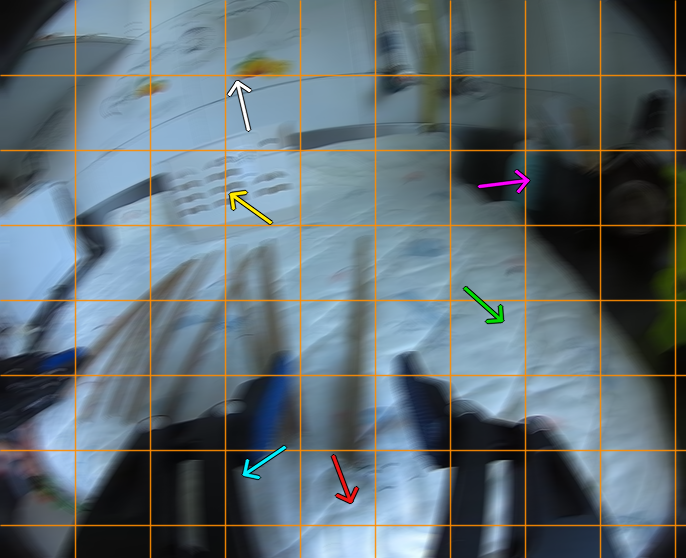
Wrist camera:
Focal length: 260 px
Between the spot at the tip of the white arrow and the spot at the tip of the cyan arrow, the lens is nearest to the spot at the tip of the cyan arrow.
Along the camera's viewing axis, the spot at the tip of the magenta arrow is 327 millimetres out.
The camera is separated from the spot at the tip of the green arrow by 180 millimetres.
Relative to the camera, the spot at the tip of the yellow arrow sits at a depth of 323 millimetres.
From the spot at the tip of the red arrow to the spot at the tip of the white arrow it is 594 millimetres.
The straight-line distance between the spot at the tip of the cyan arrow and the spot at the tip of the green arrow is 208 millimetres.
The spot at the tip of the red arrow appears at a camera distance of 102 millimetres.
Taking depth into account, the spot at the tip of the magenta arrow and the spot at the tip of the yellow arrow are 460 millimetres apart.
